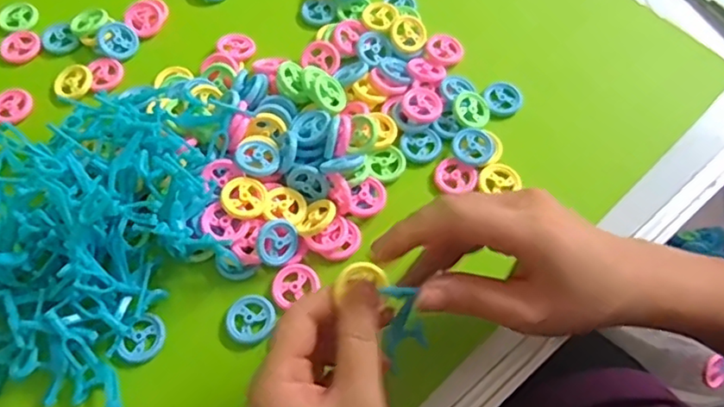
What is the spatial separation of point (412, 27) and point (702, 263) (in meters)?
0.26

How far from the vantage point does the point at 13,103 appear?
447 millimetres

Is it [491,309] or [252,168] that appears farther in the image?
[252,168]

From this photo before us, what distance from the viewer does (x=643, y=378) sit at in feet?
1.67

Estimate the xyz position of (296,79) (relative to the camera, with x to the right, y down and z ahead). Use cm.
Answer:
(-4.6, -9.0, 43.0)

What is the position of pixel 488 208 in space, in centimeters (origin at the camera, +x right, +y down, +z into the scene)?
(6.2, 0.2, 28.7)

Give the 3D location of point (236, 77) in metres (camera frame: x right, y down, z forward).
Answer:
(-0.091, -0.093, 0.440)

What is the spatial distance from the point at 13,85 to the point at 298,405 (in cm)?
34.2

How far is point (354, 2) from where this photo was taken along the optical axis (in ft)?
1.56

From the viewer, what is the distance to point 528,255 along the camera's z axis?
29.1 cm

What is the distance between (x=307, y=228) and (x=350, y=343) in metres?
0.11

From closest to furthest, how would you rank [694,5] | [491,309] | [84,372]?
[491,309], [84,372], [694,5]

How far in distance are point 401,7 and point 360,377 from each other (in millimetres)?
306

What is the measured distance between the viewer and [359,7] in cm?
47.5

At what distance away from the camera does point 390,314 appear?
0.33m

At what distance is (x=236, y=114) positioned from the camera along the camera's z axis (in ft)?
1.32

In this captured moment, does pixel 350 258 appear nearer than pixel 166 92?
Yes

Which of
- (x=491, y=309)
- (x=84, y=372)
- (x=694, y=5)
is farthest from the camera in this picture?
(x=694, y=5)

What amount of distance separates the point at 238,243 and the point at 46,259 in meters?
0.11

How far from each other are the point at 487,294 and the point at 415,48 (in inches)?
9.16

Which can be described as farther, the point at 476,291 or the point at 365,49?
the point at 365,49

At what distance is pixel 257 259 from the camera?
38.5cm

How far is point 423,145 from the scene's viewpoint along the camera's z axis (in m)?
0.43
